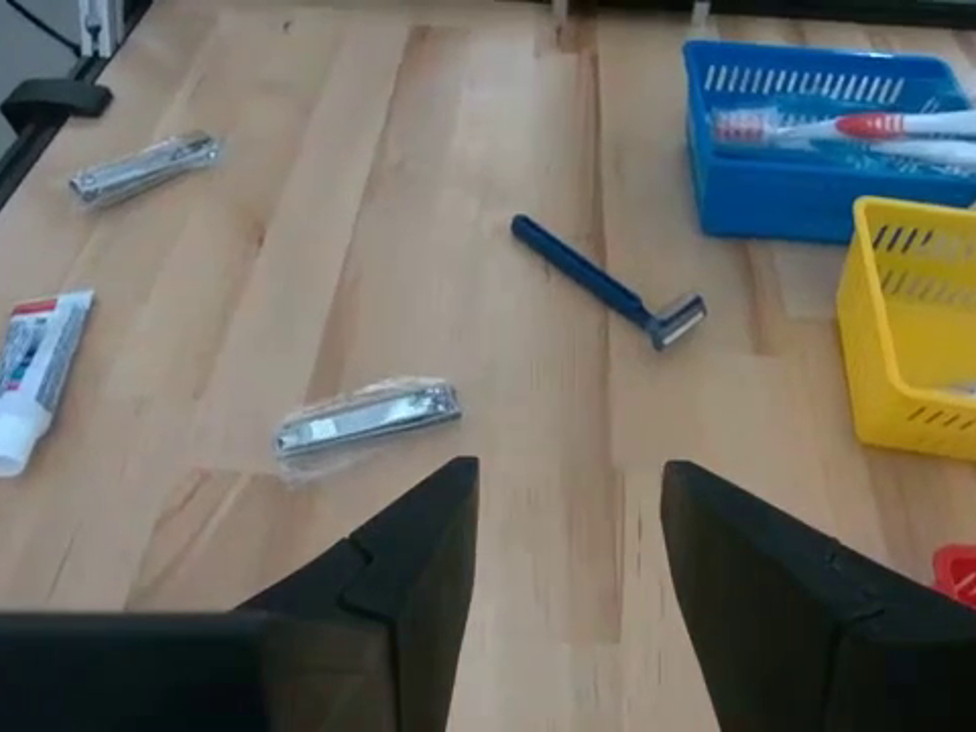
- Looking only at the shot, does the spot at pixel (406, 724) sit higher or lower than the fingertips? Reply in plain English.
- The spot at pixel (406, 724) is lower in the shot.
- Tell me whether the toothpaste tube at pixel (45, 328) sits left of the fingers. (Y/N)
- Y.
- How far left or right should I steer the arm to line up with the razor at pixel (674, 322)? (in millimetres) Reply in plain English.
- Taken left-right from the claw, the razor at pixel (674, 322) is located 61 millimetres to the right.
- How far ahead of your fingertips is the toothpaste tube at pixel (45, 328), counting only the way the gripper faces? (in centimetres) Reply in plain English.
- Measured along the approach axis, the fingertips are short of the toothpaste tube at pixel (45, 328) by 19.3 centimetres.
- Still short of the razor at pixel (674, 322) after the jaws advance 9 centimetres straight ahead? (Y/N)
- Y.
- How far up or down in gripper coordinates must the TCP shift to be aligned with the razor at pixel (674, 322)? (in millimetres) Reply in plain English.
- For the arm to point straight at the razor at pixel (674, 322), its up/down shift in the tool frame is 31 millimetres down.
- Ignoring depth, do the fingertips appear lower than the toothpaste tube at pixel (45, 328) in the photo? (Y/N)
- Y.
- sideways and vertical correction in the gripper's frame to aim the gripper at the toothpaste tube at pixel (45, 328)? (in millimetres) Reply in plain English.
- The alignment correction needed for the toothpaste tube at pixel (45, 328) in the end effector's frame is 230 millimetres to the left and 32 millimetres down.
